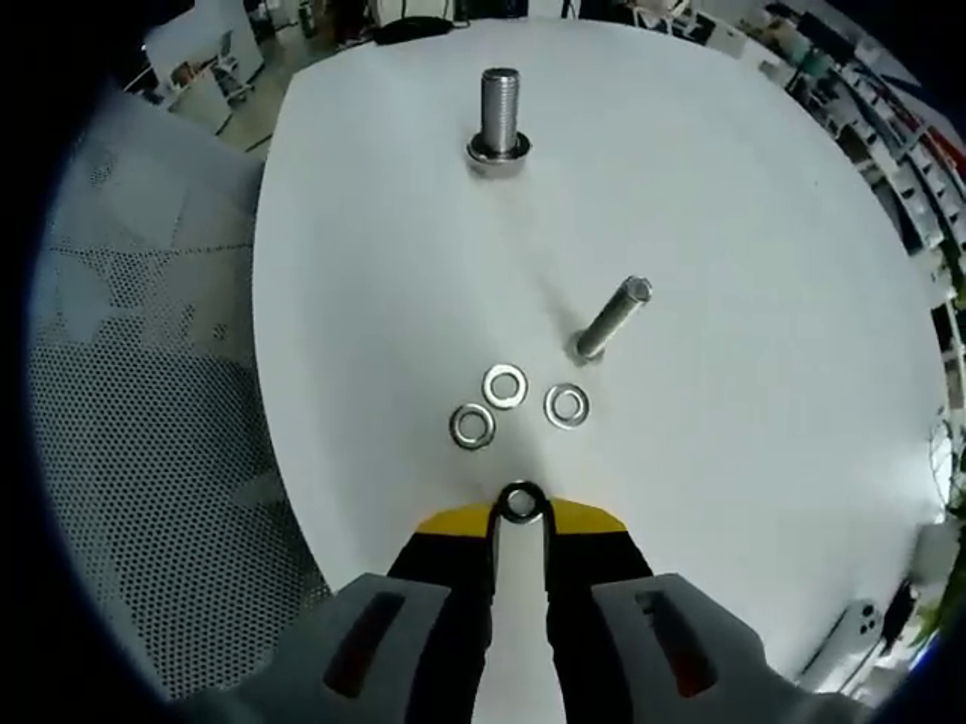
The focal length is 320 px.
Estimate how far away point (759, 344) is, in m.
0.150
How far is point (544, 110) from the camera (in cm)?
19.5
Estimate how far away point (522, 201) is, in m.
0.166
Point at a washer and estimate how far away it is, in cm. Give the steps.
Pixel: (501, 370)
Edge pixels: (482, 386), (527, 386)
Apparent size = 527 - 482 = 45 px
Real size ≈ 2.0 cm
Distance from the camera = focal length × real size / apparent size = 320 × 2.0 / 45 = 14.2 cm
